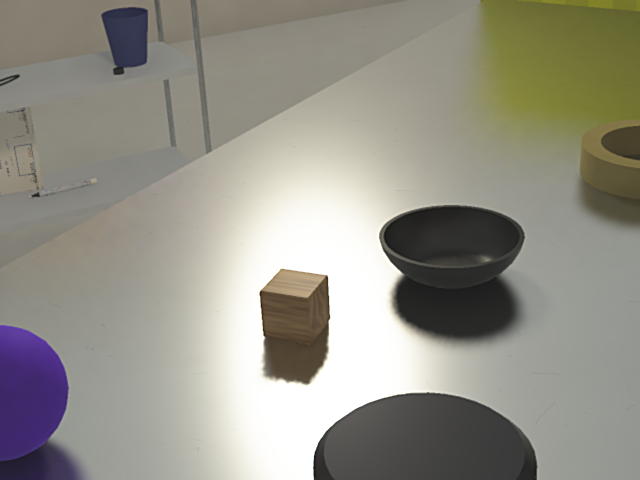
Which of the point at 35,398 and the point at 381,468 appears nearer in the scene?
the point at 381,468

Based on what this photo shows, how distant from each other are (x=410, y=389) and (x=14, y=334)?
8.17 inches

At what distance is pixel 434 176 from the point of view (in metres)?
0.852

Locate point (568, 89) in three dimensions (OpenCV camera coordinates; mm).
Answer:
(231, -140, 1023)

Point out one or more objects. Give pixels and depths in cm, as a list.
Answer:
- bowl (451, 244): 73.1 cm

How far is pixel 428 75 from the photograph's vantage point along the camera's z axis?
1.082 meters

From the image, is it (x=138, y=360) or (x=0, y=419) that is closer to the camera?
(x=0, y=419)

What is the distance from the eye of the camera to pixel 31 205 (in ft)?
6.973

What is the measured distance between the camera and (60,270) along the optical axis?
73.9 cm

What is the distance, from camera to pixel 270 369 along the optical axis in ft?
2.019

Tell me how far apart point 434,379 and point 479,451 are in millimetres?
238

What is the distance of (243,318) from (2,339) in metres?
0.175

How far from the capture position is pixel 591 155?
814 mm

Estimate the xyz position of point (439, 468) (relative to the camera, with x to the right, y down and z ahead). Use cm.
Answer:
(3.8, 7.3, 35.3)

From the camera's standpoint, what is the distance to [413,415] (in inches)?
14.98

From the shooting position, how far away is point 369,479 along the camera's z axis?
1.149ft

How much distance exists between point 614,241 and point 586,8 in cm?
61.7

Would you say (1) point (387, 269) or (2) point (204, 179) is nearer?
(1) point (387, 269)
